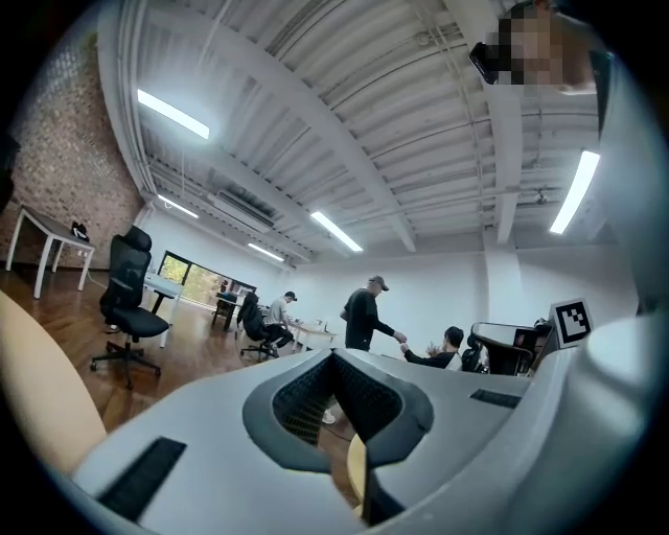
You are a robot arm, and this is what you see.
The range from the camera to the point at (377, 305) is 2.95 meters.
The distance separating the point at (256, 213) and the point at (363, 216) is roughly 2.14 meters.
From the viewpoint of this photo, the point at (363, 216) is 2.70 meters away.
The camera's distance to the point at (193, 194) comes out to 2.71 meters.
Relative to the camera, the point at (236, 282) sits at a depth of 4.67 meters.
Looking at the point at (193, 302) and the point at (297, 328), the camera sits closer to the point at (297, 328).
